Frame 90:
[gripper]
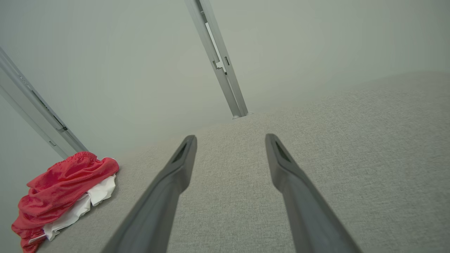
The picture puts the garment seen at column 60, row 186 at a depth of 34 cm.
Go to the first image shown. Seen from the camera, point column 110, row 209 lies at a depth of 34 cm.
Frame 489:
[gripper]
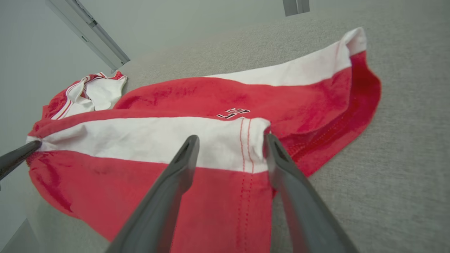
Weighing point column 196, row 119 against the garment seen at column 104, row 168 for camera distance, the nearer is point column 196, row 119.
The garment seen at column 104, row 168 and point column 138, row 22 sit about 90 cm from each other.
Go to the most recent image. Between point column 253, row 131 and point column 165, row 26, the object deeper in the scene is point column 165, row 26.
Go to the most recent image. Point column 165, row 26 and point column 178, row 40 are 8 cm apart.
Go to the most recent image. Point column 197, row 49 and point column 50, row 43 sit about 95 cm from each other.
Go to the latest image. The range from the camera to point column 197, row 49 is 34 cm.
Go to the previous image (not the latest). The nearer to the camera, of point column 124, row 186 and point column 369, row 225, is point column 369, row 225.
